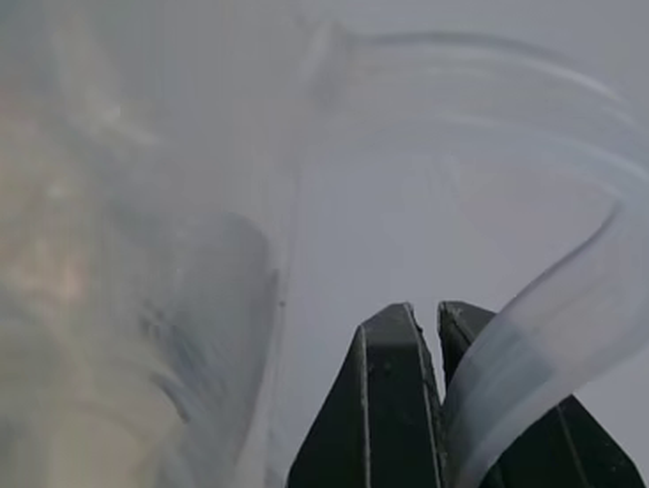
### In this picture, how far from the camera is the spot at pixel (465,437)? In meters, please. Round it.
0.07 meters

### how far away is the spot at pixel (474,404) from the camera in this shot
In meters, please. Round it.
0.07 meters

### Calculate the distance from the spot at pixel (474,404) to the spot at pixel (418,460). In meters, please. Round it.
0.01 meters

